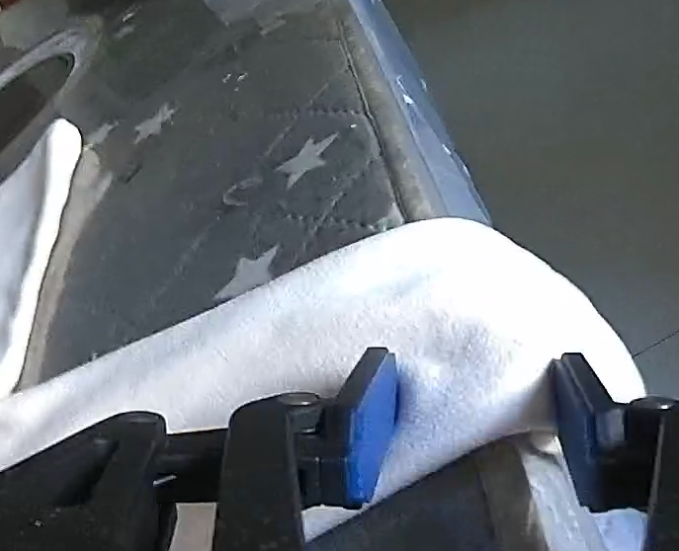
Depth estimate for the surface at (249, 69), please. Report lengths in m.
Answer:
It's roughly 0.348 m from the lens.
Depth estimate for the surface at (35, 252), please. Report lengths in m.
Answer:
It's roughly 0.312 m from the lens.
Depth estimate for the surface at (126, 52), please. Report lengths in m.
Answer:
It's roughly 0.482 m from the lens.
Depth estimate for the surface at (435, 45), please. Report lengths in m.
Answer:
It's roughly 1.679 m from the lens.
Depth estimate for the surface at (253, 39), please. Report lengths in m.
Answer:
It's roughly 0.377 m from the lens.
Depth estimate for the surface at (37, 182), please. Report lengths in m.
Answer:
It's roughly 0.373 m from the lens.
